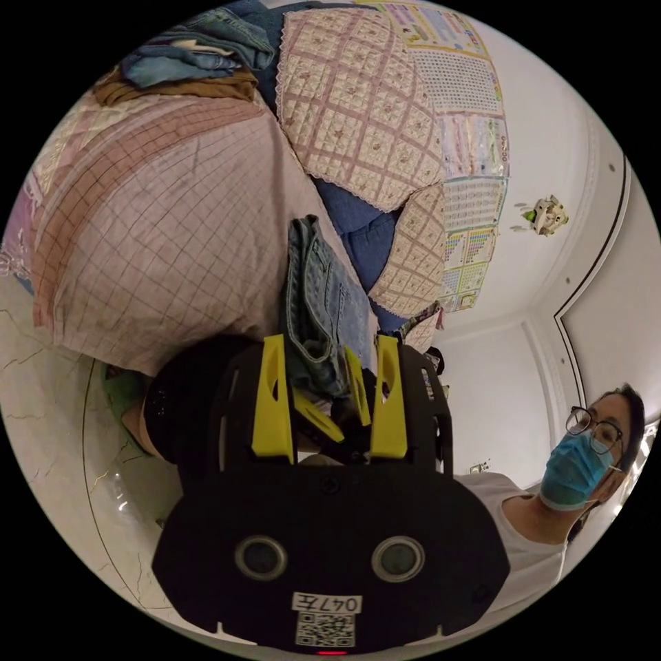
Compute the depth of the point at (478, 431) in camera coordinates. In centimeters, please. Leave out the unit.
319.5
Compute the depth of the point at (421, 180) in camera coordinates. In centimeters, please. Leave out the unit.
100.1
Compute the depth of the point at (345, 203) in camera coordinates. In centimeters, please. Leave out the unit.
98.9
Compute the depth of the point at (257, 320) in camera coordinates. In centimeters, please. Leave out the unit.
35.2
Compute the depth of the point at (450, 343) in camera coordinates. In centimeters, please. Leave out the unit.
414.1
